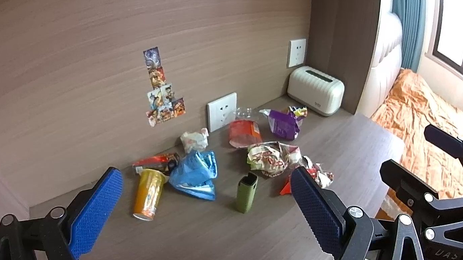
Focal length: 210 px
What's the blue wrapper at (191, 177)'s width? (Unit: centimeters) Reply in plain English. About 8.4 centimetres.
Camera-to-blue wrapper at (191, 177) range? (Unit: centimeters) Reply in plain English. The blue wrapper at (191, 177) sits about 34.8 centimetres away.
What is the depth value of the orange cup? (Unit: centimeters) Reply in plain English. It's roughly 35.2 centimetres from the lens.
